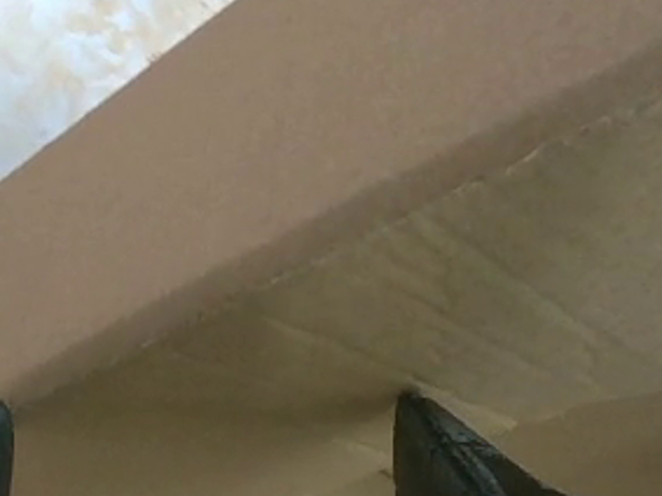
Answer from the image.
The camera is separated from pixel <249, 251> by 12.3cm.
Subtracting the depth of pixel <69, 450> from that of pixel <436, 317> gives -2.9cm.
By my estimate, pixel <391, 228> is 11.3cm from the camera.
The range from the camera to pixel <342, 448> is 16.1cm.
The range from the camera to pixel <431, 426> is 13.2cm.
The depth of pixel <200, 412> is 14.8cm.
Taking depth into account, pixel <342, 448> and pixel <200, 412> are 2.6cm apart.
